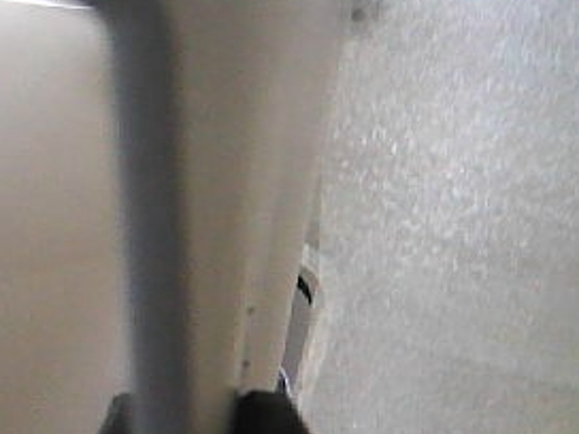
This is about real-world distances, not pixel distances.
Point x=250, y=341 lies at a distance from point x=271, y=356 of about 7 centimetres.
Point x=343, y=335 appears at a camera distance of 82 centimetres.
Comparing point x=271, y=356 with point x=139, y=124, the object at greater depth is point x=271, y=356.
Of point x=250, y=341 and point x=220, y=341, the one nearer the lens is point x=220, y=341.
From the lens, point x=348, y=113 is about 77 centimetres away.
